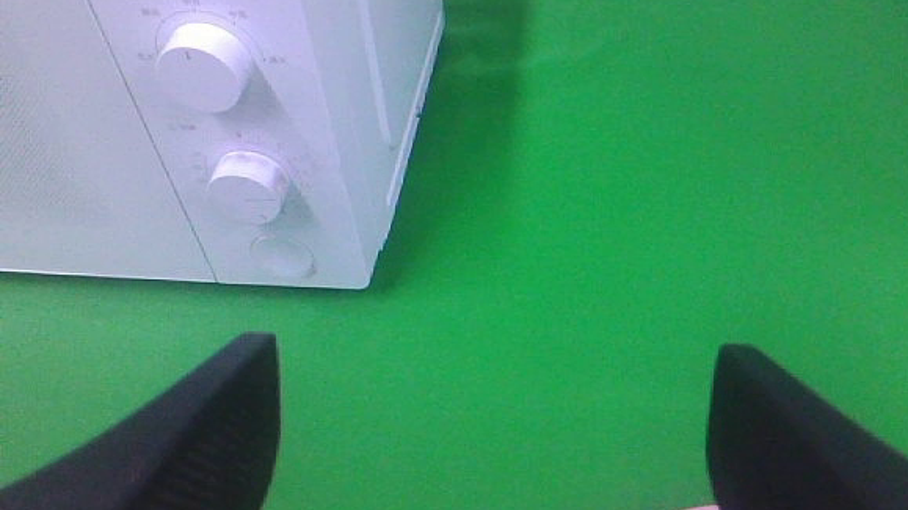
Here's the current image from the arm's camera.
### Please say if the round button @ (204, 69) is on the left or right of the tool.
Left.

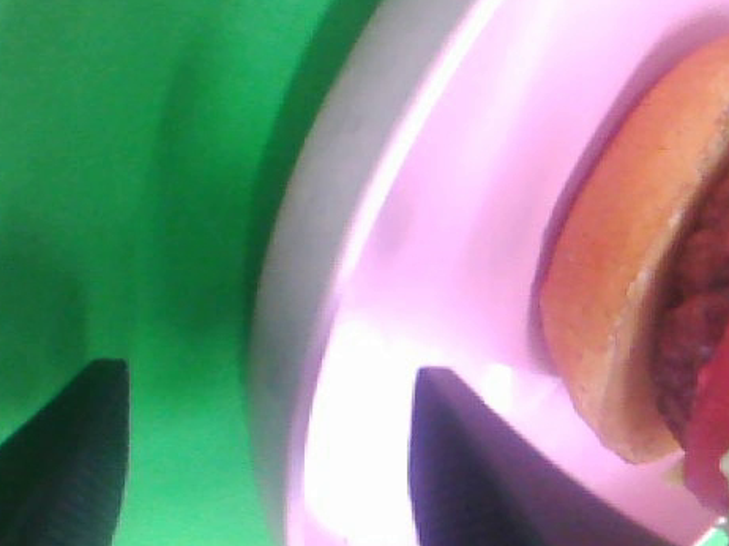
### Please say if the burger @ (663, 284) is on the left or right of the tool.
Right.

